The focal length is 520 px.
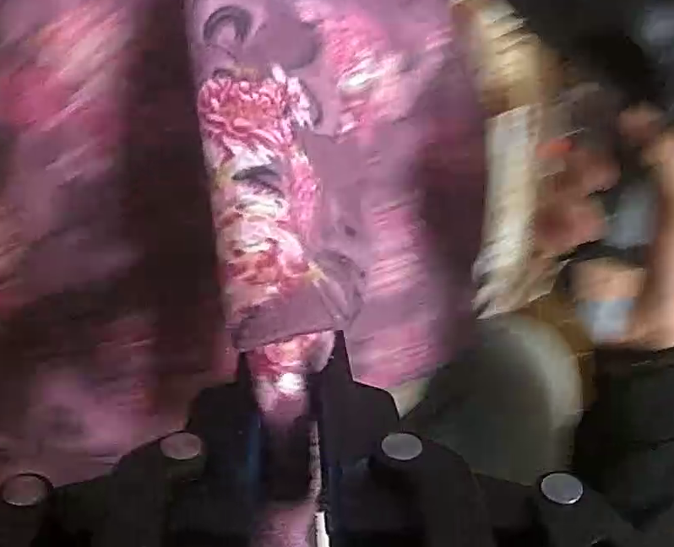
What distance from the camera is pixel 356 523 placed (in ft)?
0.240

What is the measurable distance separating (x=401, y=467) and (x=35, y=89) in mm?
124

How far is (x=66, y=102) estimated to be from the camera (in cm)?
12.2

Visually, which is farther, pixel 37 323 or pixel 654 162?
pixel 654 162

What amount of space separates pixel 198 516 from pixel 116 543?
15 millimetres

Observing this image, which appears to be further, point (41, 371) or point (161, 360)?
point (161, 360)

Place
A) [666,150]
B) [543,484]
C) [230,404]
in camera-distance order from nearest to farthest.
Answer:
1. [543,484]
2. [230,404]
3. [666,150]

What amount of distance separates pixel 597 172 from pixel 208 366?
17.3cm

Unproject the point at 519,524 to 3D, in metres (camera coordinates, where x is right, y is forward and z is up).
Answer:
(0.029, 0.071, -0.039)

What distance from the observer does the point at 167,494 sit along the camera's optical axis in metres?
0.072

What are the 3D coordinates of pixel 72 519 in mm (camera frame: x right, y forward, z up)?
(-40, 67, -40)

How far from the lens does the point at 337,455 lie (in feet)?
0.287

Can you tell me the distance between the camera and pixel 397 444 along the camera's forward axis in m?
0.085

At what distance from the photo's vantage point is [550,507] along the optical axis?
7.0cm

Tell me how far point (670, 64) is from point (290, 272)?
184 mm

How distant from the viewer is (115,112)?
0.136 metres

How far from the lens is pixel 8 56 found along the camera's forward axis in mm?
106

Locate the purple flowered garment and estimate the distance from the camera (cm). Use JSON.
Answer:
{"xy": [0, 64], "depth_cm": 10.4}
